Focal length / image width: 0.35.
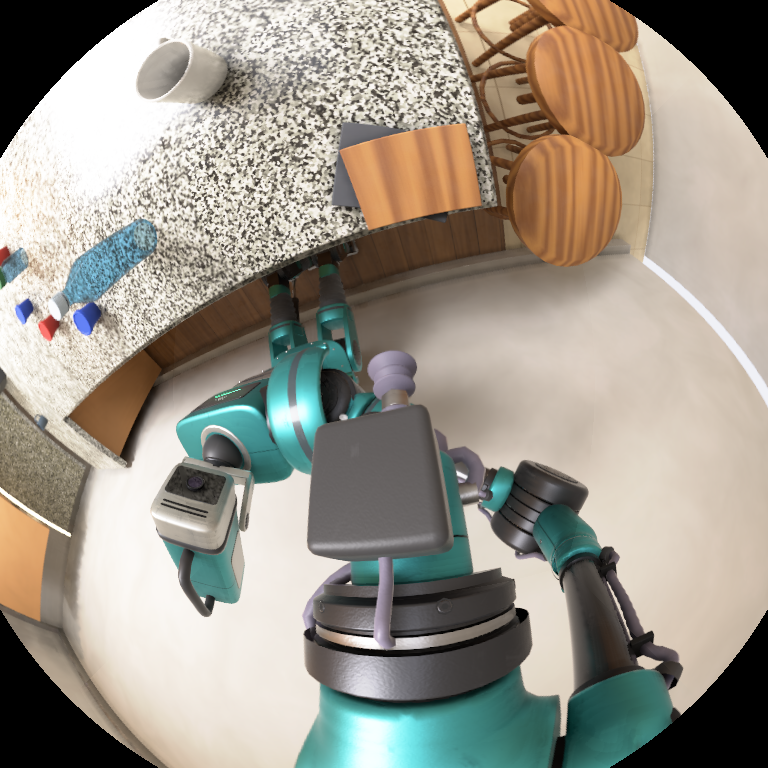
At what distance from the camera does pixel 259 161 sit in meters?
0.246

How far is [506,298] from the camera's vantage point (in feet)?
3.444

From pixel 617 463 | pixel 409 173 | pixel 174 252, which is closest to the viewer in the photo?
pixel 409 173

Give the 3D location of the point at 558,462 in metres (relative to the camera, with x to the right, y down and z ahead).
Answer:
(0.458, 0.206, 0.580)

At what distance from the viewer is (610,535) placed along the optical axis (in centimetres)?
40.7

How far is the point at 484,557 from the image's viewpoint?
502mm

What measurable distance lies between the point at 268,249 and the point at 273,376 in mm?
202

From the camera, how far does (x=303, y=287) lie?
4.450 feet

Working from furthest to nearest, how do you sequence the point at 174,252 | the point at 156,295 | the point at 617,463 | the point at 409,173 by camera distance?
1. the point at 617,463
2. the point at 156,295
3. the point at 174,252
4. the point at 409,173

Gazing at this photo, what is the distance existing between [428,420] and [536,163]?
2.345ft

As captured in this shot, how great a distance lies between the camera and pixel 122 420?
3.997ft

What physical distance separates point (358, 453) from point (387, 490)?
12 millimetres

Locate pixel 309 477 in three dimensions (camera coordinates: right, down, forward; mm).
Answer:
(-233, 293, 784)

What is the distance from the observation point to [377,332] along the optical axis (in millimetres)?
1147

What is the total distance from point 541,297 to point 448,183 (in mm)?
950

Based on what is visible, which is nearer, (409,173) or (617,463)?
(409,173)

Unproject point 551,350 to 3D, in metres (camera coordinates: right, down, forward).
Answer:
(0.586, -0.117, 0.808)

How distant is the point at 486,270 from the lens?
4.005 ft

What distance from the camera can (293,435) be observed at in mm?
300

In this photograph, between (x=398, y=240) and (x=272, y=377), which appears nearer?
(x=272, y=377)

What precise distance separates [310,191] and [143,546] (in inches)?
60.58

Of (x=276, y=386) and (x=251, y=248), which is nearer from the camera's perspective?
(x=276, y=386)

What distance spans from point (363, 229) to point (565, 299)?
1.025 m
